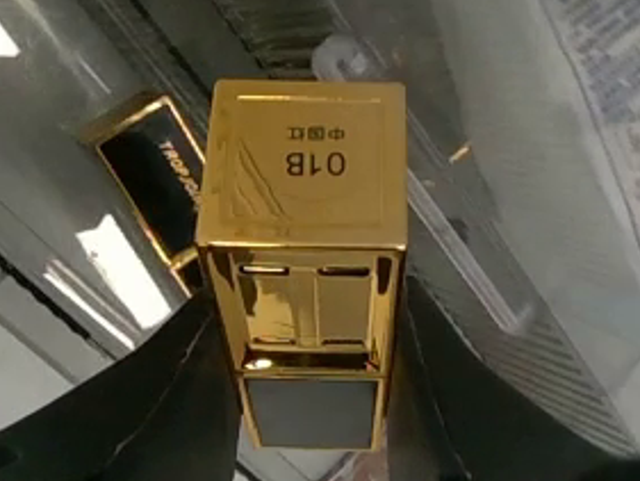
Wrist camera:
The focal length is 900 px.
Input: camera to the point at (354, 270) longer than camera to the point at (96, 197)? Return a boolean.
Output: False
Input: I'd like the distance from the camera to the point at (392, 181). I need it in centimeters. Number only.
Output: 11
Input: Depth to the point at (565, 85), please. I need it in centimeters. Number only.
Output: 18
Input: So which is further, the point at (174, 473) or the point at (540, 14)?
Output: point at (540, 14)
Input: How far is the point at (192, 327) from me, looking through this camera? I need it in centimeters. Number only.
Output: 12
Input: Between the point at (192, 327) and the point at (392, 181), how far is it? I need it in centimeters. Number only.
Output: 3
